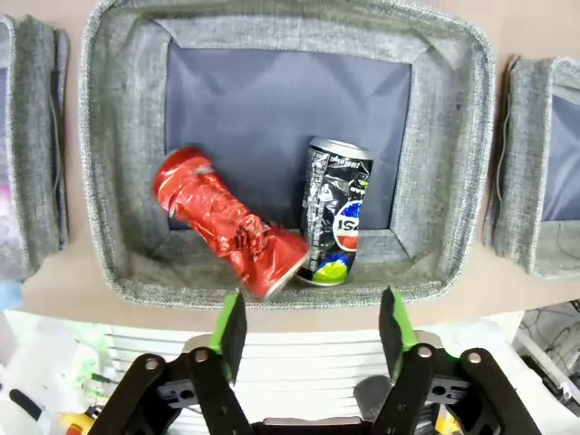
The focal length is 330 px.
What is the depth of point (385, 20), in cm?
20.7
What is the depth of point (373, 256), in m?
0.308
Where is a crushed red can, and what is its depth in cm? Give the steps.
Location: (227, 222)
Opposite edges: (162, 163), (290, 277)
Apparent size = sqrt((290 - 162)**2 + (277 - 163)**2) = 171 px
True size ~ 12.9 cm
Distance = focal length * true size / apparent size = 330 * 12.9 / 171 = 24.9 cm
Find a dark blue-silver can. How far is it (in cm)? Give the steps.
Location: (334, 213)
Opposite edges: (324, 284), (343, 141)
Apparent size = sqrt((343 - 324)**2 + (284 - 141)**2) = 144 px
True size ~ 11.3 cm
Distance = focal length * true size / apparent size = 330 * 11.3 / 144 = 25.9 cm
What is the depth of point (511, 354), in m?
0.468
